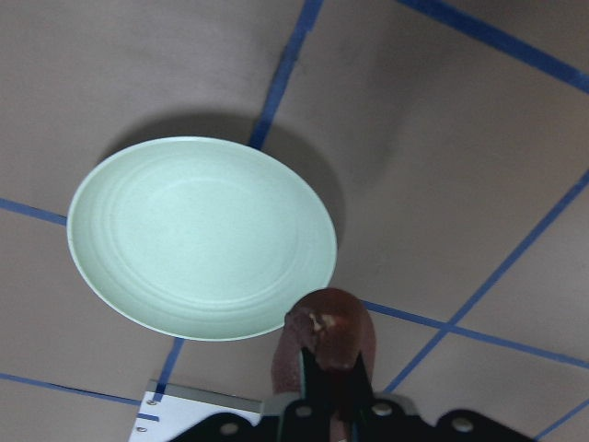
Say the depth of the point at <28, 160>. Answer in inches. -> approximately 12.1in
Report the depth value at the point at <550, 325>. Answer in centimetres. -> approximately 42.2cm
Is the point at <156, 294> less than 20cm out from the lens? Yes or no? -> no
